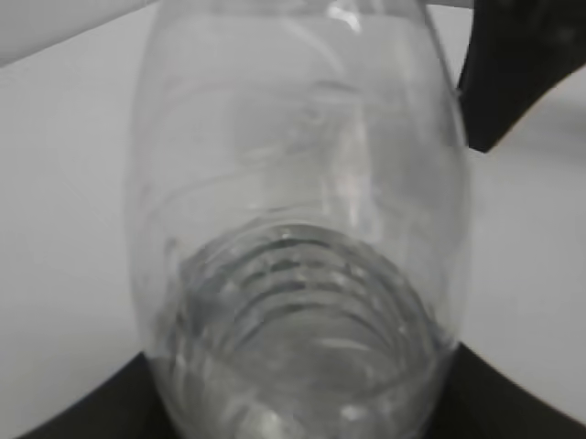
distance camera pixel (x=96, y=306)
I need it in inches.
7.1 in

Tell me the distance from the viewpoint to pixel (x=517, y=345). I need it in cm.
17.0 cm

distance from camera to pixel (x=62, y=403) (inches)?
5.8 in

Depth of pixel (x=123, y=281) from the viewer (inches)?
7.6 in

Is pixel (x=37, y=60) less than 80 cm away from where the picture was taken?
yes

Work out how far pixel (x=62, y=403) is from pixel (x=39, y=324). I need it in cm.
3.7 cm

